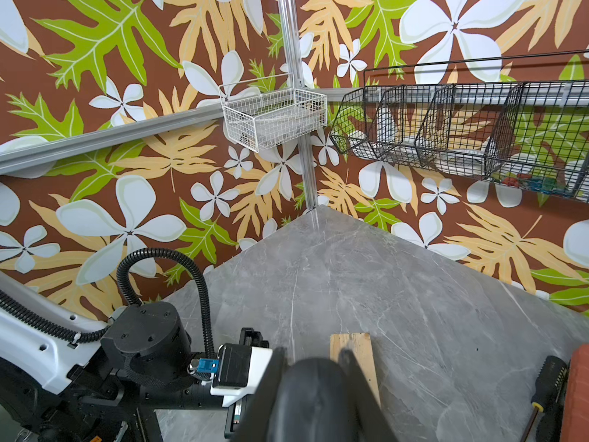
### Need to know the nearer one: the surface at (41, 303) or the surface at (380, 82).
the surface at (41, 303)

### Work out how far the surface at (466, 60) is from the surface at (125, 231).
0.83 meters

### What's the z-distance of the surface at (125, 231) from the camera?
0.65 meters

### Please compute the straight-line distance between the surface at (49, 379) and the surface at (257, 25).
0.81 meters

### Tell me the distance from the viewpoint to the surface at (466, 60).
0.43 meters

